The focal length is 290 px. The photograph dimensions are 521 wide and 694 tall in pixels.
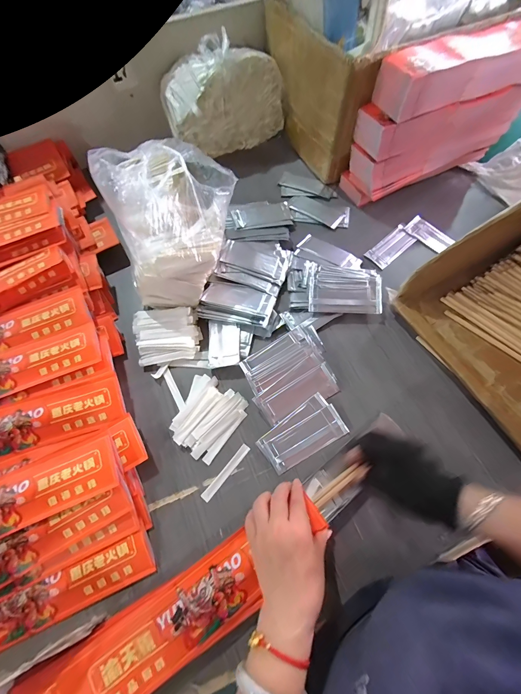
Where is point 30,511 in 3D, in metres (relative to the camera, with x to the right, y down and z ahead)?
(-0.294, 0.210, 0.365)

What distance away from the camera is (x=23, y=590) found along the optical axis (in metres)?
0.357

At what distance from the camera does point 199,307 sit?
0.500 metres

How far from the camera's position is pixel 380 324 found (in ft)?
1.648

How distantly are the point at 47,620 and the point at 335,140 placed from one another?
2.863 feet

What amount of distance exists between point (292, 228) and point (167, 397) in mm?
410

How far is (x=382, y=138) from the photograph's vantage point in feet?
1.601

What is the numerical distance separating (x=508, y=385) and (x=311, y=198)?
1.641ft

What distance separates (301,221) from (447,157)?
327mm

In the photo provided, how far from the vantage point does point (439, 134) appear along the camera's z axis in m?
0.528

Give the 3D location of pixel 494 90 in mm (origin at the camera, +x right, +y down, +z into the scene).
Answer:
(404, -444, 494)

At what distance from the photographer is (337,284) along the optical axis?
0.498 m

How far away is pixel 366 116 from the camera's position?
49.6 centimetres

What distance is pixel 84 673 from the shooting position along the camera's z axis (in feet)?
1.030

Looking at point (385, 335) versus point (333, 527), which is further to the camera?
point (385, 335)

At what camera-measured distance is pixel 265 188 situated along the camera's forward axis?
0.633 meters

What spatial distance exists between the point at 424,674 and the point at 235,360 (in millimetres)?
366

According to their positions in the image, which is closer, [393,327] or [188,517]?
[188,517]

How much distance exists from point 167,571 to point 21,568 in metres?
0.179

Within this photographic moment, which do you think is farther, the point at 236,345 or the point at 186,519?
the point at 236,345

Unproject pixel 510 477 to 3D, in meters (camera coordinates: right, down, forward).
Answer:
(0.348, 0.182, 0.398)
